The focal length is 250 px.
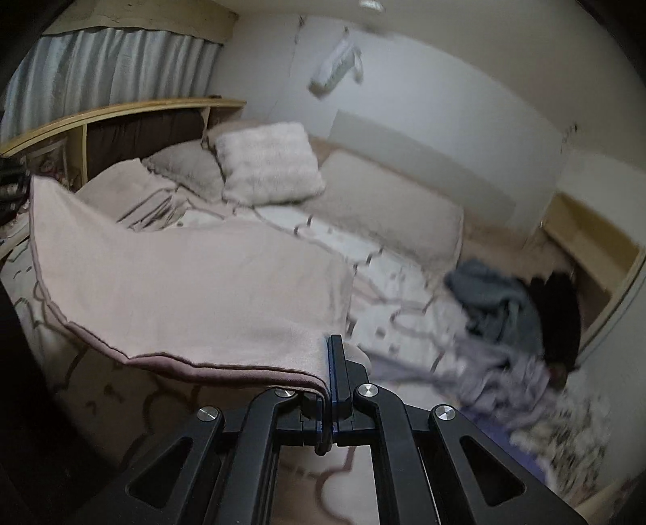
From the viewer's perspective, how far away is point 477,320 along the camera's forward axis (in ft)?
2.077

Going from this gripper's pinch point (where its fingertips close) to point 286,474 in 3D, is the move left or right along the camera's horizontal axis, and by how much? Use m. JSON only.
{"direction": "left", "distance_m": 0.055}

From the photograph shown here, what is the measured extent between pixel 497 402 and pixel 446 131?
1266 millimetres

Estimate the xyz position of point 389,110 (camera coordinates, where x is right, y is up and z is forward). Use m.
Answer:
(0.335, 0.876, 1.070)

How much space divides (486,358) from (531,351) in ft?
0.506

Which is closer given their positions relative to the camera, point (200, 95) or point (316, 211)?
point (316, 211)

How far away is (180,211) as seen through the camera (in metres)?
0.654

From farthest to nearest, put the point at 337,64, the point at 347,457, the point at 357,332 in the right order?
the point at 337,64
the point at 357,332
the point at 347,457

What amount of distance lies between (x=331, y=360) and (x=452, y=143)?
1.413 meters

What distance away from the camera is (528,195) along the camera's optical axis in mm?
1077

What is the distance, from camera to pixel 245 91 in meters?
1.141

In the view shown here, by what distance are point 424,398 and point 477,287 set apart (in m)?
0.456

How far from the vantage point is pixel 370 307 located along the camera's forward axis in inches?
24.42

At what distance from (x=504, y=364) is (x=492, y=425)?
22.0 centimetres

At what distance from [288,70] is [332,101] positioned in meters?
0.331

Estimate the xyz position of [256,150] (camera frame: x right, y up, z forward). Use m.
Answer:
(-0.252, 0.462, 0.806)

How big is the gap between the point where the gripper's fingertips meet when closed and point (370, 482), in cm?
31.5

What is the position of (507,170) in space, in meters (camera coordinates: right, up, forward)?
(1.045, 0.610, 1.050)

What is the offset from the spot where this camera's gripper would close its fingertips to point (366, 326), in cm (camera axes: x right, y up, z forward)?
(9.4, -7.9, 43.3)

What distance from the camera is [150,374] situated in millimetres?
301

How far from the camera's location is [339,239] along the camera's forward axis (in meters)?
0.844

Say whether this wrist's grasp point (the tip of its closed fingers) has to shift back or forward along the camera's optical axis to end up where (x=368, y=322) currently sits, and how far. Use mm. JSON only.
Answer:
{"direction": "forward", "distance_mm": 446}

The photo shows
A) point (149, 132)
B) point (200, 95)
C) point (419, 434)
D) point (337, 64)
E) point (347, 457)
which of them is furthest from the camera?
point (200, 95)

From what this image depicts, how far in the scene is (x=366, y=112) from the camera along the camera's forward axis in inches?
43.45

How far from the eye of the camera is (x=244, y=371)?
85mm

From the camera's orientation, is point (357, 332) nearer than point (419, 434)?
No

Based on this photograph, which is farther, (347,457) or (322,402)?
(347,457)
